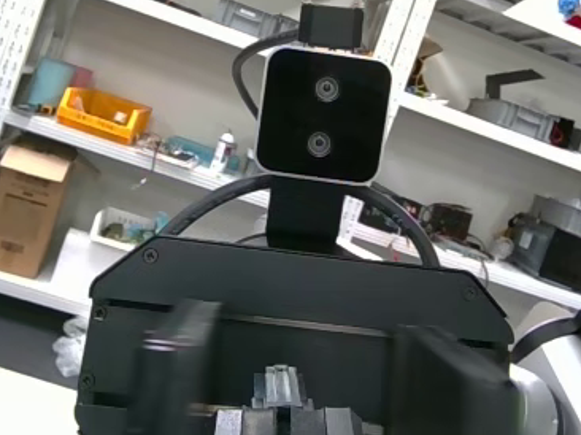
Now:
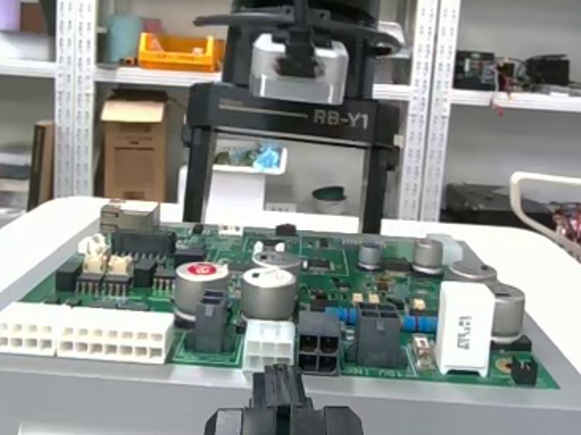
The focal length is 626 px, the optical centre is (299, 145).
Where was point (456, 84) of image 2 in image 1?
[362, 219]
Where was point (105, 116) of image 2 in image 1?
[4, 161]
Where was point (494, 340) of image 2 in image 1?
out of view
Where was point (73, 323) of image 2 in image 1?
out of view
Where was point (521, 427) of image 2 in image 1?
out of view
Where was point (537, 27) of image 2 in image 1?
[451, 176]
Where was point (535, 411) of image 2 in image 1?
out of view
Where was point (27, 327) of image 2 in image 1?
out of view
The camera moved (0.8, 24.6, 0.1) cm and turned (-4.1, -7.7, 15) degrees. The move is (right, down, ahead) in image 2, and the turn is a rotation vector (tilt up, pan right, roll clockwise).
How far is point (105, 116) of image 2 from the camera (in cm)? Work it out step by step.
Match in image 1: (4, 161)
Lens distortion: small
Without the rotation = (4, 161) rotated by (4.1, 7.7, -15) degrees = (109, 178)
Shift in y = 178 - 116 = 62 px
Pixels from centre = 178 - 145 = 33 px
Depth = (focal length × move down - pixels from centre × move ahead) / shift = (626 × 24.6 - 33 × 0.1) / 62 = (15399.6 - 3.3) / 62 = 15396.3 / 62 = 248.3 cm
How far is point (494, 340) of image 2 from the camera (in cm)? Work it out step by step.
Match in image 1: out of view, so can't triangulate
Depth ≈ 20.6 cm
